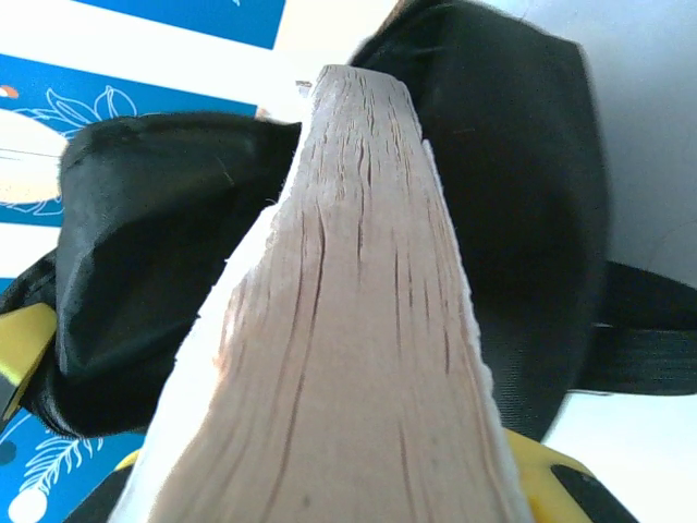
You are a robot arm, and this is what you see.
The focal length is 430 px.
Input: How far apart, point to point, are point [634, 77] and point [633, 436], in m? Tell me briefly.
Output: ~0.198 m
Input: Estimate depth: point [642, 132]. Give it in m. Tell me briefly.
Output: Depth: 0.233 m.
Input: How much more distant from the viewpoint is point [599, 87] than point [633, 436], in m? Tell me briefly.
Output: 0.035 m, approximately.
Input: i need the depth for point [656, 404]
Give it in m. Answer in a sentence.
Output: Point [656, 404] sits about 0.215 m away.
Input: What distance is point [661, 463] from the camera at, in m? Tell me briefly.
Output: Close to 0.211 m.
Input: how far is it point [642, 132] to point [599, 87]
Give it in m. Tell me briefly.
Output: Close to 0.045 m.
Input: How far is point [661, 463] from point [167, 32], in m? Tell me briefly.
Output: About 0.724 m apart.
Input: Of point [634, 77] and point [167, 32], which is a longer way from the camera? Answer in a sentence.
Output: That's point [167, 32].
